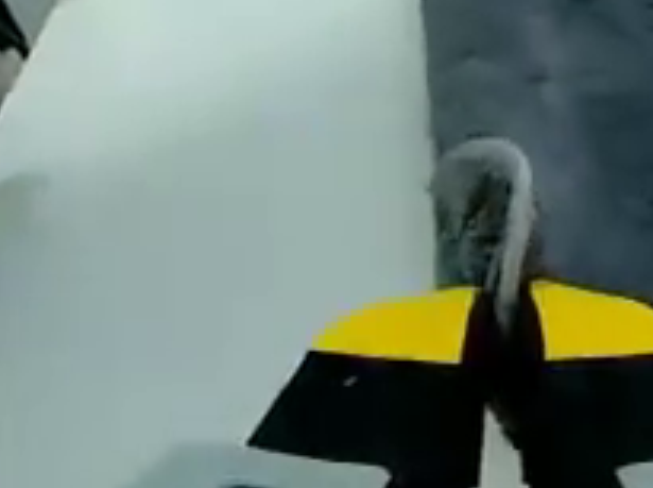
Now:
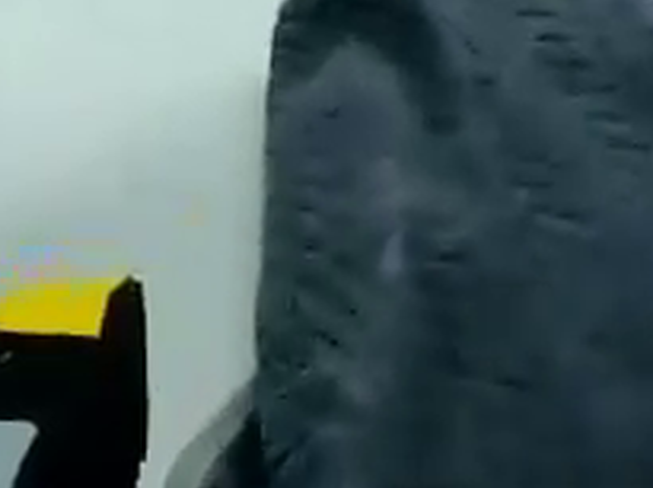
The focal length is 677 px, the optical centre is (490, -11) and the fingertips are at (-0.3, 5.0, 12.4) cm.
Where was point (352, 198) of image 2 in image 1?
[508, 64]
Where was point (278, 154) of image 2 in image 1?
[436, 39]
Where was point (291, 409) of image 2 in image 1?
[458, 248]
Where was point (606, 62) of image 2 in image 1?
out of view
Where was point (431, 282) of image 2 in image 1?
[587, 123]
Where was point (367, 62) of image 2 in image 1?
out of view
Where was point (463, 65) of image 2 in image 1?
out of view
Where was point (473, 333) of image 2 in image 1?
[629, 162]
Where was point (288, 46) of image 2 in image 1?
out of view
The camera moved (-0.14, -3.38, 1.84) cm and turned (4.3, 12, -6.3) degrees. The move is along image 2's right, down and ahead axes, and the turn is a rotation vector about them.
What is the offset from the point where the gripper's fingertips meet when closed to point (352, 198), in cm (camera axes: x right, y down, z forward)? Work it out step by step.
In image 1: (508, 64)
Lens distortion: too large to triangulate
Estimated depth ~ 24.9 cm
Right of the camera ~ -5.3 cm
Down from the camera ~ 8.1 cm
From the fingertips = (right, down, depth) - fingertips = (-5.3, 8.1, 24.9) - (-0.3, 5.0, 12.4) = (-5.0, 3.1, 12.5) cm
Between the fingers? no
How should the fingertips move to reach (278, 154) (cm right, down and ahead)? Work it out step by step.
In image 1: (436, 39)
Lens distortion: too large to triangulate
Estimated depth ~ 26.7 cm
Right of the camera ~ -8.8 cm
Down from the camera ~ 6.9 cm
From the fingertips = (right, down, depth) - fingertips = (-8.8, 6.9, 26.7) - (-0.3, 5.0, 12.4) = (-8.5, 1.9, 14.3) cm
Between the fingers? no
